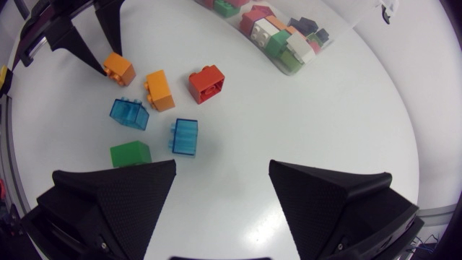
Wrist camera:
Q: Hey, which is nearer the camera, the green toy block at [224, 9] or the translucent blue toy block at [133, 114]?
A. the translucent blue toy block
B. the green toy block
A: A
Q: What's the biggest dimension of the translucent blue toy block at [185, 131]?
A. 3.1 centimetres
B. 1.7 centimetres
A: A
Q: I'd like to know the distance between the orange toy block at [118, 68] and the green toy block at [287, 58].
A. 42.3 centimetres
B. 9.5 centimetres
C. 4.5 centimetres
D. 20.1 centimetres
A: D
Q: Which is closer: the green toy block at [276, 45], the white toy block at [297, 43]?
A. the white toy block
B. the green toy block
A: A
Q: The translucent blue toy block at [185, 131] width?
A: 2.0 centimetres
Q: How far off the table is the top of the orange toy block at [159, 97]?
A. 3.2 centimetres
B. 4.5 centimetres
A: A
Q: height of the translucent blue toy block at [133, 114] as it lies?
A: 3.1 centimetres
